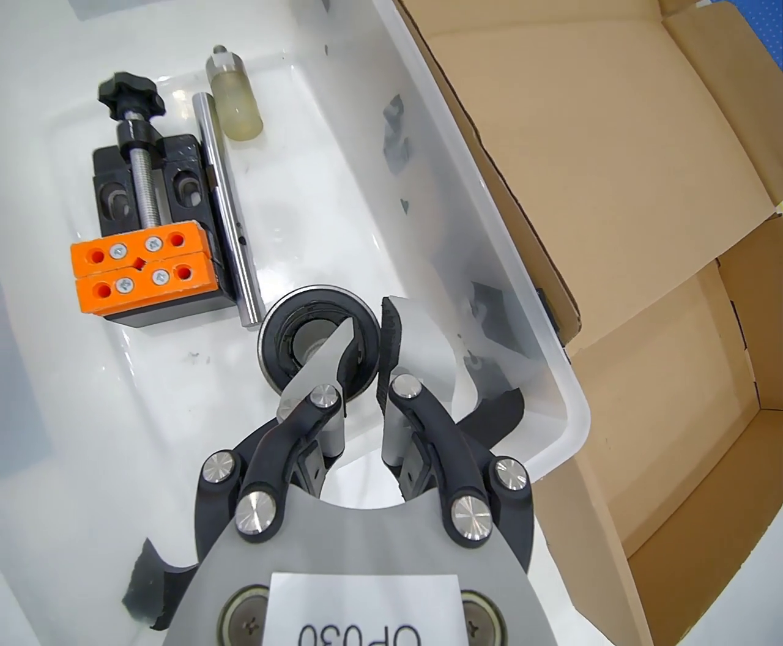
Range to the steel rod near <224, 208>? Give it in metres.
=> 0.179
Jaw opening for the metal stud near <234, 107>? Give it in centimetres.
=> 2.4
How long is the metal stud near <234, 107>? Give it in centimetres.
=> 6.5
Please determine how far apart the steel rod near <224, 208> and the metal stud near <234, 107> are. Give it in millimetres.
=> 66
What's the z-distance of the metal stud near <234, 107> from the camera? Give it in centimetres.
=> 18.1
